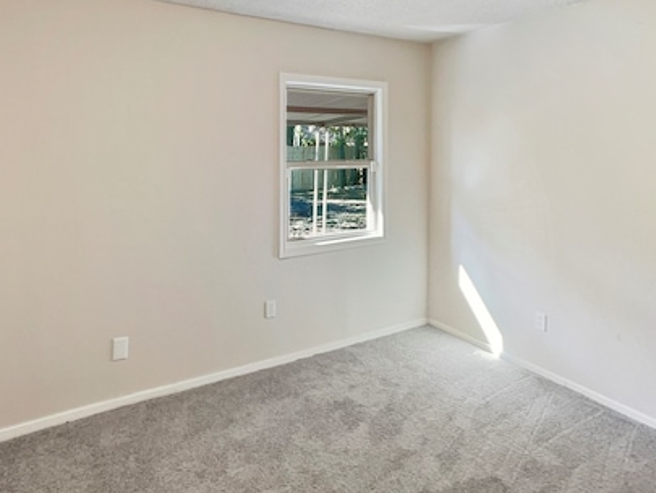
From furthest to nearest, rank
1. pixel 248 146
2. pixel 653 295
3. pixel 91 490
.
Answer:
pixel 248 146 → pixel 653 295 → pixel 91 490

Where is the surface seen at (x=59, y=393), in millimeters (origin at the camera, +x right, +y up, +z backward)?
(-1511, -814, -2758)

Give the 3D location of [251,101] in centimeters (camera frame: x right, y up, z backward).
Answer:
(-52, 99, -321)

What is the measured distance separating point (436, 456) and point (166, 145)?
2.30 meters

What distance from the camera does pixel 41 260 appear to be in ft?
8.64

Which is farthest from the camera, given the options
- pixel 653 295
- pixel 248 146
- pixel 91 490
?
pixel 248 146

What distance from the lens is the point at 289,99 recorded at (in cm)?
350

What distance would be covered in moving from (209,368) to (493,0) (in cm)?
294

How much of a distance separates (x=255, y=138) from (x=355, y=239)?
114cm

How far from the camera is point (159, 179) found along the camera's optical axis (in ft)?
9.62

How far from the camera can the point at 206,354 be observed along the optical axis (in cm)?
324

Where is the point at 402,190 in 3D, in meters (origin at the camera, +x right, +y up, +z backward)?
(0.62, 0.48, -4.04)

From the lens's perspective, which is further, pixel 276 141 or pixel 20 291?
pixel 276 141

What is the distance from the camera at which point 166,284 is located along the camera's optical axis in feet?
9.95

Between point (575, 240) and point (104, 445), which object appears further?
point (575, 240)

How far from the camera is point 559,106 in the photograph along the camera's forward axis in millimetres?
3070

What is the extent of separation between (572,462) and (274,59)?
2938mm

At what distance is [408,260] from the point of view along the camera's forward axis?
416 centimetres

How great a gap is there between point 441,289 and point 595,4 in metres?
2.36

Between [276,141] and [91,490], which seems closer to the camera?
[91,490]

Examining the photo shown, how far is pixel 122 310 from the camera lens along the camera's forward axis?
2.90 metres

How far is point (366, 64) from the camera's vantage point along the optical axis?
12.2 ft

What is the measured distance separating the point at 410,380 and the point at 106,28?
286 centimetres
